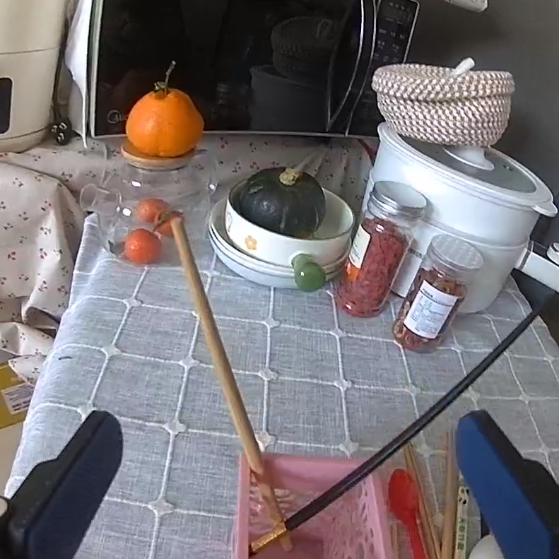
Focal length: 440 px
From the image, the width of the green squash is estimated at 11 cm.
Comparing how far the wooden chopstick at (x=256, y=454) and the green squash are from the camera, the farther is the green squash.
The camera is separated from the pink basket by 23 cm.
